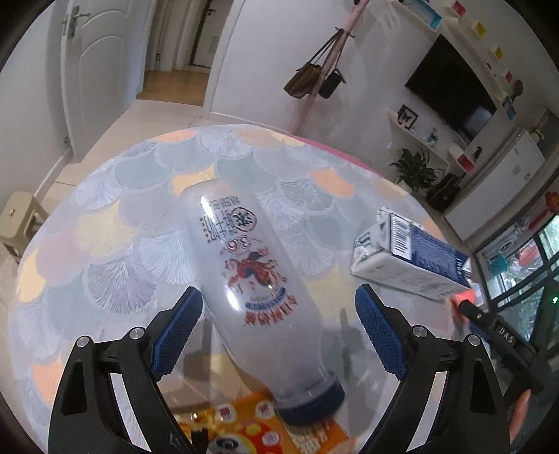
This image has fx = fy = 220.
1. Camera distance of the blue-and-white carton at (412, 258)?
1) 136.8 centimetres 2) 30.1 centimetres 3) 14.1 centimetres 4) 64.2 centimetres
3) 14.1 centimetres
2. Camera distance of the frosted plastic bottle at (258, 279)?
1) 10.5 centimetres 2) 6.1 centimetres
1) 10.5 centimetres
3. Camera distance of the round patterned table at (104, 223)?
1) 12.9 centimetres 2) 6.0 centimetres
1) 12.9 centimetres
4. Camera distance of pixel (116, 115)?
1) 58.8 centimetres 2) 118.7 centimetres
2) 118.7 centimetres
5. Camera distance of pixel (163, 270)?
1) 25.3 centimetres 2) 13.2 centimetres
2) 13.2 centimetres
6. Camera distance of pixel (321, 254)?
1) 18.4 centimetres 2) 9.0 centimetres
1) 18.4 centimetres
7. From where the camera stands, is pixel (181, 76) or pixel (425, 299) closer?
1) pixel (181, 76) 2) pixel (425, 299)
2) pixel (425, 299)
